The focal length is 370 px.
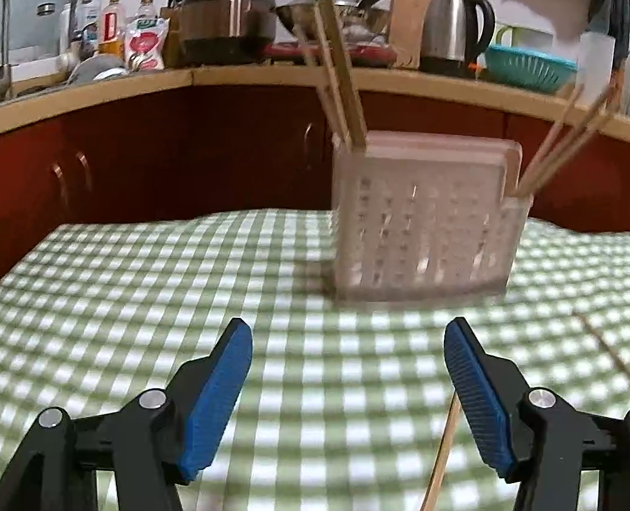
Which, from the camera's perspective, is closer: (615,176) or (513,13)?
(615,176)

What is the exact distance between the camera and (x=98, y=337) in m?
0.286

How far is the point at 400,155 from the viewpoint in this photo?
0.263 meters

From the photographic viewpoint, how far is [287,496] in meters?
0.182

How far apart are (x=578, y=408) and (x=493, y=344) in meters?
0.097

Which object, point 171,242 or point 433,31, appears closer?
point 171,242

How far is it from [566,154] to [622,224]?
21.58 inches

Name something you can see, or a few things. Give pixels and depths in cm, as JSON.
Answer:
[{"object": "holder", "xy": [418, 229], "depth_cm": 29.7}]

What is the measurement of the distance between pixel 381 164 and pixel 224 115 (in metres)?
0.679

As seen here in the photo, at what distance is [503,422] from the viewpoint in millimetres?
69

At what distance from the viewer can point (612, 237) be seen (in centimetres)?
47.5

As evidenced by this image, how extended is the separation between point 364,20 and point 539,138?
0.530 metres

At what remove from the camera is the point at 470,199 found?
0.939 ft

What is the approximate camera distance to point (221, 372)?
3.68 inches

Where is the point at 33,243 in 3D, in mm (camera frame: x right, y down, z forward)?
(-492, -11, 513)

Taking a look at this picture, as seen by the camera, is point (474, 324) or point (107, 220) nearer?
point (474, 324)

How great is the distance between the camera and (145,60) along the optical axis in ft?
3.053

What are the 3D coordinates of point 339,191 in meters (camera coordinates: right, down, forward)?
(0.019, -0.050, 0.292)
